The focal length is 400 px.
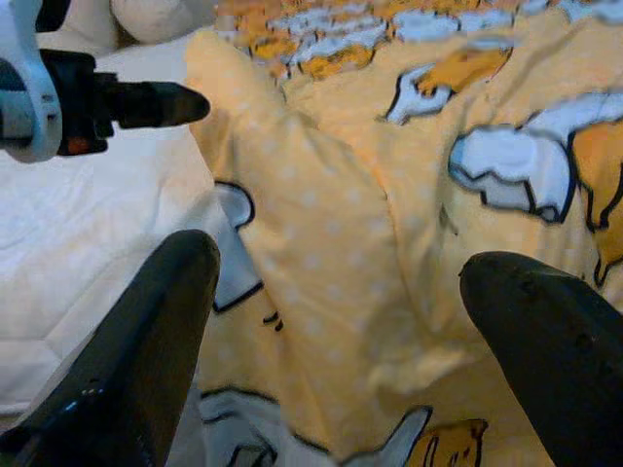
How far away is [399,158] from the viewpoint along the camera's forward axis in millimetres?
315

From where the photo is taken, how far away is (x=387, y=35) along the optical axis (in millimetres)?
655

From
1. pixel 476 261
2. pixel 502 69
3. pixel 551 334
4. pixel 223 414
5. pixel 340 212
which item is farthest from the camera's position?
pixel 502 69

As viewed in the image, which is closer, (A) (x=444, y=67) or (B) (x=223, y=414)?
(B) (x=223, y=414)

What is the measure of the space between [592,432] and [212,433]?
0.34 meters

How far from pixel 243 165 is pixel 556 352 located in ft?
0.88

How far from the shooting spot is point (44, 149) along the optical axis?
0.712ft

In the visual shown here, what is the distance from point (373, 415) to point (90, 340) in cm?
26.4

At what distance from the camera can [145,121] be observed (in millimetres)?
271

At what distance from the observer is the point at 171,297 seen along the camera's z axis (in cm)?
7.5

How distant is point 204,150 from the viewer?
1.110 ft

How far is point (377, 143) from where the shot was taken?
1.082ft

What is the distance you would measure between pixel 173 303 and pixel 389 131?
31.2 cm

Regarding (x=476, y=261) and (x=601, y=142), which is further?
(x=601, y=142)

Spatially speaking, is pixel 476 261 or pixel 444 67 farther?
pixel 444 67

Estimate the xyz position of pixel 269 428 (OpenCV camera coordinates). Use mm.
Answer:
(-36, 159, 319)

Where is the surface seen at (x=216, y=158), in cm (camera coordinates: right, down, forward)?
(-8.2, -6.3, 33.0)

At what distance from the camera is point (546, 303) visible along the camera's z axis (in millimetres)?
72

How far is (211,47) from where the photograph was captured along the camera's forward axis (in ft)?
1.30

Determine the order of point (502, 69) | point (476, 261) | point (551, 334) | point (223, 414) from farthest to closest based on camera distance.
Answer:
point (502, 69) > point (223, 414) > point (476, 261) > point (551, 334)

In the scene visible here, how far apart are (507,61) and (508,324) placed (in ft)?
1.52

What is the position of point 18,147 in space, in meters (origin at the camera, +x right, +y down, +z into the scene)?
(-0.166, -0.048, 0.218)

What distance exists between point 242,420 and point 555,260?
0.28 meters
